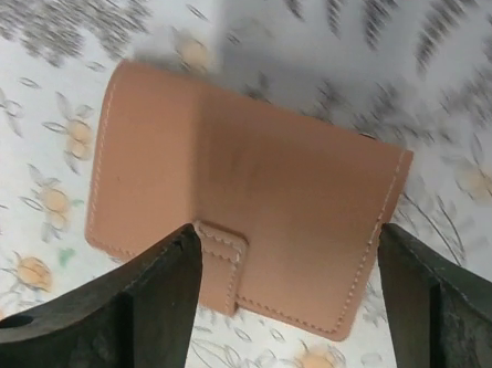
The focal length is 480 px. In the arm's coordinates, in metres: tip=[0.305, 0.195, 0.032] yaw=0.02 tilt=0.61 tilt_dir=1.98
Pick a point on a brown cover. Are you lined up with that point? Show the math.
Brown cover: pixel (282, 185)
Where the gripper would land if lowered straight down: (296, 222)
Offset right in the picture ≈ -0.005 m
Offset up in the picture ≈ 0.013 m
Picture right, in the arm's axes = (cos(yaw), sin(yaw)) = (cos(0.02), sin(0.02)) = (1.000, 0.020)
Picture up, in the arm's axes = (-sin(yaw), cos(yaw)) = (-0.020, 1.000)
Move = offset right · picture right + offset up · picture up = -0.005 · (1.000, 0.020) + 0.013 · (-0.020, 1.000) = (-0.005, 0.013) m
New position = tip + move = (0.305, 0.195) + (-0.005, 0.013) = (0.300, 0.208) m
Distance to move = √((-0.005)² + 0.013²) = 0.014 m
Lined up (within 0.02 m)? 0.014 < 0.02, so yes
